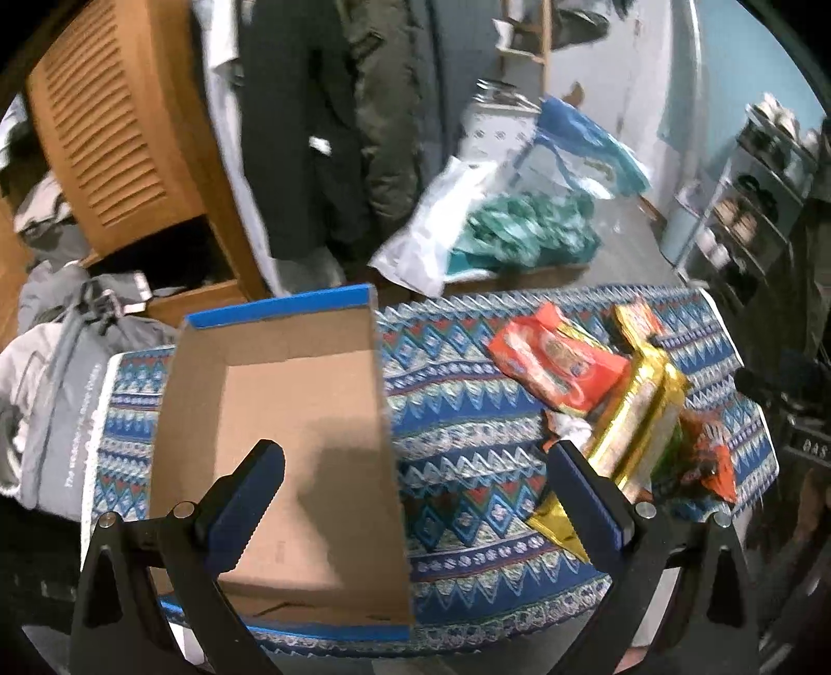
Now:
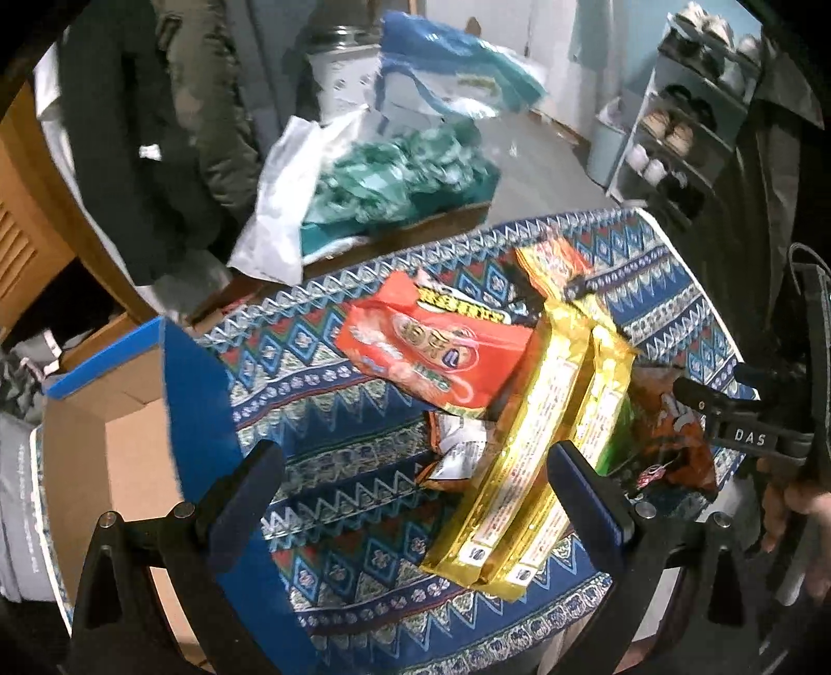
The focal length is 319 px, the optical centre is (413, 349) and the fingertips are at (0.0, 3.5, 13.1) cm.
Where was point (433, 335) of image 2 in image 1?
[568, 350]
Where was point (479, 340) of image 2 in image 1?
[596, 360]
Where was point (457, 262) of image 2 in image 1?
[573, 308]
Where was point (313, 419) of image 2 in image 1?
[465, 397]
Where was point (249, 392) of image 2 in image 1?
[405, 369]
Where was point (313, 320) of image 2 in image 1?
[467, 325]
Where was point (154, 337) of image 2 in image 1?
[359, 299]
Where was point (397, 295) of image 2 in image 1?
[547, 318]
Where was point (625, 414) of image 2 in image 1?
[676, 432]
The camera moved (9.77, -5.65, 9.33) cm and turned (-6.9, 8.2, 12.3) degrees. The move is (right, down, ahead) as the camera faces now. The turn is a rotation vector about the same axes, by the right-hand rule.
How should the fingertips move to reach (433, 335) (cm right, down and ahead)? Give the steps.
In image 1: (568, 350)
Lens distortion: too large to triangulate
Estimated depth ≈ 23.5 cm
Right of the camera = (x - centre x) × depth / focal length = (433 - 413) × 23.5 / 319 = 1.5 cm
Down from the camera = (y - centre y) × depth / focal length = (335 - 349) × 23.5 / 319 = -1.0 cm
From the fingertips = (right, down, depth) - fingertips = (1.5, -1.0, 23.5) - (0.0, 3.5, 13.1) = (1.5, -4.5, 10.4) cm
Between the fingers? no
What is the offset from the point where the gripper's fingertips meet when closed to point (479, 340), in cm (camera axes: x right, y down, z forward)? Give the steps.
In image 1: (596, 360)
Lens distortion: too large to triangulate
Estimated depth ≈ 23.4 cm
Right of the camera = (x - centre x) × depth / focal length = (479 - 413) × 23.4 / 319 = 4.8 cm
Down from the camera = (y - centre y) × depth / focal length = (340 - 349) × 23.4 / 319 = -0.7 cm
From the fingertips = (right, down, depth) - fingertips = (4.8, -0.7, 23.4) - (0.0, 3.5, 13.1) = (4.8, -4.2, 10.3) cm
Between the fingers? no
